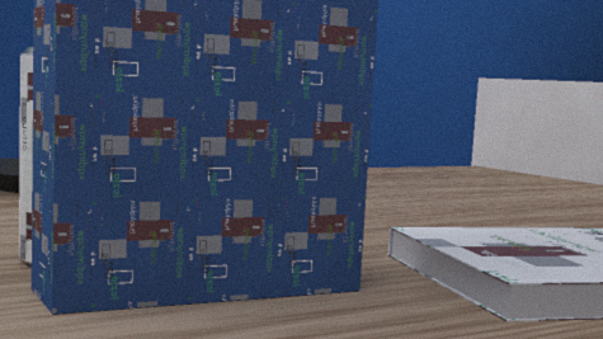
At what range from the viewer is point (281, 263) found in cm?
48.9

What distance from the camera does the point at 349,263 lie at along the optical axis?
0.511 metres

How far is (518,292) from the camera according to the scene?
0.470 meters

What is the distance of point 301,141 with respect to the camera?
1.596 feet

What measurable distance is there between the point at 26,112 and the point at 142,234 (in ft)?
0.418

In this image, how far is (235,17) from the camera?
45.9 centimetres

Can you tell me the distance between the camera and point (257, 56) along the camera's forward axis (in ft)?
1.535

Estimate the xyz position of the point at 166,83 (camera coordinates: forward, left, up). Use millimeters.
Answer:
(445, 69, 44)

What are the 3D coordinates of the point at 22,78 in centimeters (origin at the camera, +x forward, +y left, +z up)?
(52.1, 16.7, 5.5)

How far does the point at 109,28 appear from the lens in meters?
0.428

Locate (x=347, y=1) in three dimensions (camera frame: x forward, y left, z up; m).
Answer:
(0.490, -0.025, 0.093)

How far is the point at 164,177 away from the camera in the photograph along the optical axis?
17.74 inches

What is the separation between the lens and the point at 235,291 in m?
0.478
